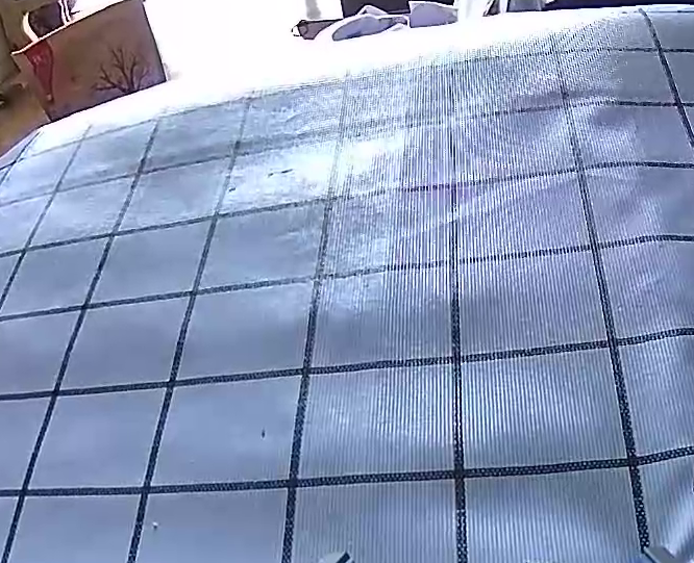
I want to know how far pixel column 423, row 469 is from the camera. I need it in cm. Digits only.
17.8

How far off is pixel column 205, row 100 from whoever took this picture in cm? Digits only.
33.1

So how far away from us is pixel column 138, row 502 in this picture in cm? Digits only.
19.0

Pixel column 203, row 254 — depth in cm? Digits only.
25.7

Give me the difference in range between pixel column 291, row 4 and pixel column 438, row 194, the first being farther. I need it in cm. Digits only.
226.3

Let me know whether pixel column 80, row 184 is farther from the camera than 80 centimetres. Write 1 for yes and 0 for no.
0

